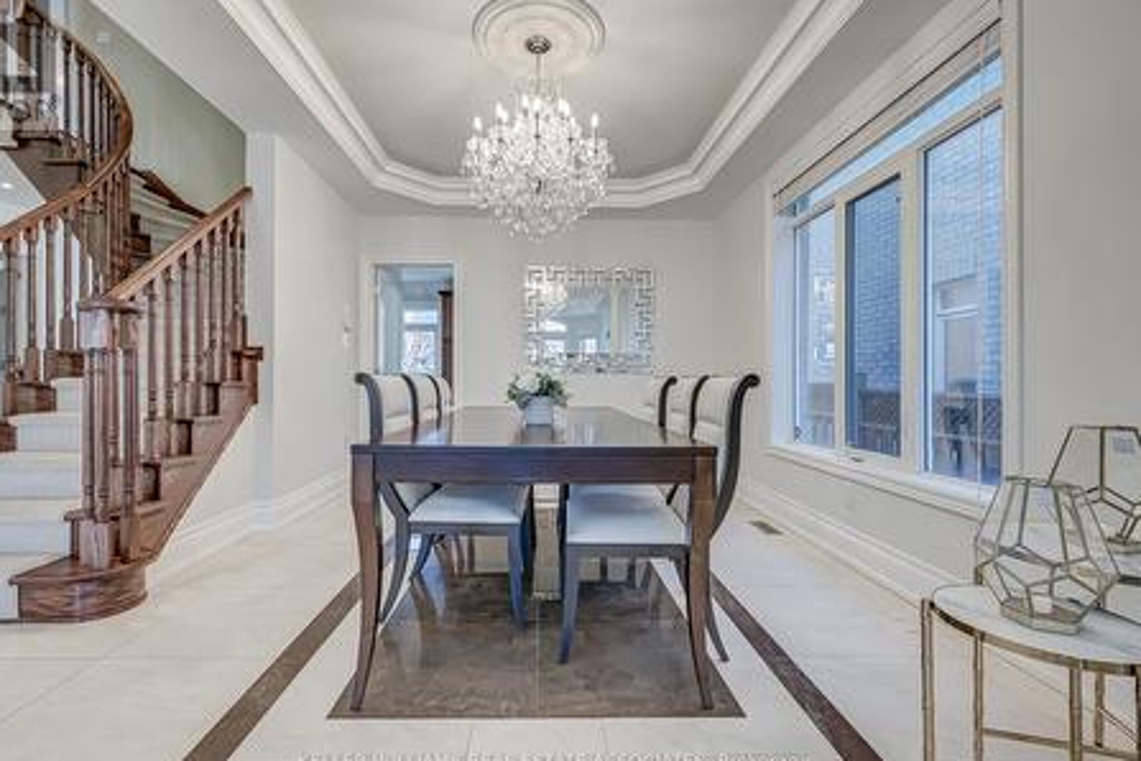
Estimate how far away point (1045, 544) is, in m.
1.18
